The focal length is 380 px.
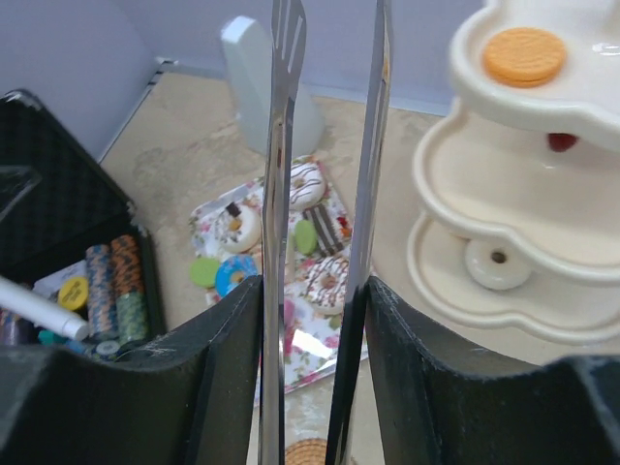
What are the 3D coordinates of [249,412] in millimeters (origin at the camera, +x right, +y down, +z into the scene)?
(-20, 51, 111)

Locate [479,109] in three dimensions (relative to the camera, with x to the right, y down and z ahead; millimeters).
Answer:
(100, -80, 235)

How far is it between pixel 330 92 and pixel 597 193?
0.429 m

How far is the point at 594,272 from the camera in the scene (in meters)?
0.272

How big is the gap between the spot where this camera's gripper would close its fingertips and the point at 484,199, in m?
0.237

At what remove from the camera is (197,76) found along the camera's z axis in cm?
73.3

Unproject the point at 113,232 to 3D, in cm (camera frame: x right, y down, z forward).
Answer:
(-30.2, -0.9, 56.0)

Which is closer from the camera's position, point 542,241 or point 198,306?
point 542,241

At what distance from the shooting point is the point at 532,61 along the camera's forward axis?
230mm

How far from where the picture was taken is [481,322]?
1.339ft

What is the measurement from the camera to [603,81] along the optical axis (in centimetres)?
21.8

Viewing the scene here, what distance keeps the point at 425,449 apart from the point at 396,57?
560 millimetres

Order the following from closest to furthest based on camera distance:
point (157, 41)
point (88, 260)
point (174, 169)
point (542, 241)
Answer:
point (542, 241)
point (88, 260)
point (174, 169)
point (157, 41)

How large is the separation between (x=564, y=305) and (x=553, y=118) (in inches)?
10.37

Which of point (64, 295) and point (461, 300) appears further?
point (64, 295)

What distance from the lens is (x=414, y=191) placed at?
1.662 ft

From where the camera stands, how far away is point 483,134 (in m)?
0.360

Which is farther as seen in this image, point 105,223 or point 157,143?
point 157,143

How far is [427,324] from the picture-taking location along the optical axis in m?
0.095

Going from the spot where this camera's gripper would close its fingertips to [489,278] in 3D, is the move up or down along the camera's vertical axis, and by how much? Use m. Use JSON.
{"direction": "down", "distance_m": 0.025}

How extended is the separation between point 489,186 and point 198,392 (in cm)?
32.7

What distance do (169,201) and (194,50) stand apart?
1.068 ft

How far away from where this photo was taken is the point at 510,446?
0.044 m

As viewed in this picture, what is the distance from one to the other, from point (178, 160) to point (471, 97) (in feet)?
1.730

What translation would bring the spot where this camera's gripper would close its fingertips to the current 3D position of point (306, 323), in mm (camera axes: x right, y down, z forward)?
(-12, 86, 318)

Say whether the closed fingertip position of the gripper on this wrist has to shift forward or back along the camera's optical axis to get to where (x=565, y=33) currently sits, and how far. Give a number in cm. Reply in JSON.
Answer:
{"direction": "forward", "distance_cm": 9.3}

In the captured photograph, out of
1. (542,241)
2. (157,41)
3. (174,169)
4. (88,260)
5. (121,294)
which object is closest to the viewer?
(542,241)
